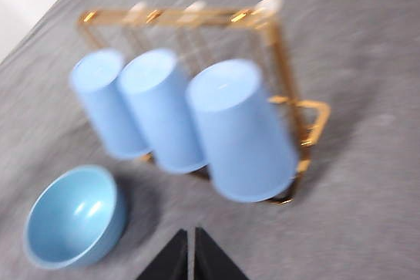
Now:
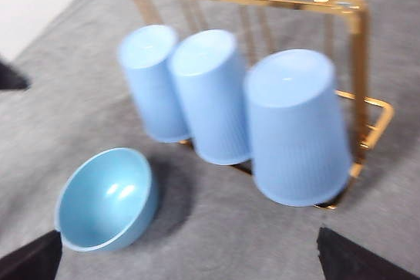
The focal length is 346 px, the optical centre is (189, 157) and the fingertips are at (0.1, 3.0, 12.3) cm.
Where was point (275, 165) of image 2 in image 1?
[227, 164]
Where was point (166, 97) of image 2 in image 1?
[121, 114]
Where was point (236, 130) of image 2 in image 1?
[190, 139]
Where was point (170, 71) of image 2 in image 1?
[120, 90]
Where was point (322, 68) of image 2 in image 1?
[251, 73]
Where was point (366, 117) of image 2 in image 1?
[301, 116]
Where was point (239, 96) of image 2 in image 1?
[185, 106]
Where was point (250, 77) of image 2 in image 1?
[191, 88]
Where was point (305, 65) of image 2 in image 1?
[236, 73]
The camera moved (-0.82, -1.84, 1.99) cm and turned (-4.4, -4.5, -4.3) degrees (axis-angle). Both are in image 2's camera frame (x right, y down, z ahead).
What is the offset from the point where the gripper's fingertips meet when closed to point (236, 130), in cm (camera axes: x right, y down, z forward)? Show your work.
Match in image 1: (190, 139)
Lens distortion: small
Without the rotation = (190, 139) rotated by (4.4, 4.5, 4.3) degrees = (220, 113)
Parallax in y = 113 - 130 = -17 px
Pixels from centre = 113 - 157 = -44 px
Depth = (focal length × move down - pixels from centre × move ahead) / parallax = (346 × (-1.84) - (-44) × 1.99) / (-17) = (-636.64 - (-87.56)) / (-17) = -549.08 / (-17) = 32.3 cm
Right of the camera = (x - centre x) × depth / focal length = (236 - 189) × 32.3 / 346 = 4.4 cm
Down from the camera = (y - centre y) × depth / focal length = (130 - 157) × 32.3 / 346 = -2.5 cm
From the fingertips = (right, down, depth) - fingertips = (4.4, -2.5, 32.3) - (0.1, 3.0, 12.3) = (4.3, -5.5, 20.0) cm
Between the fingers? no
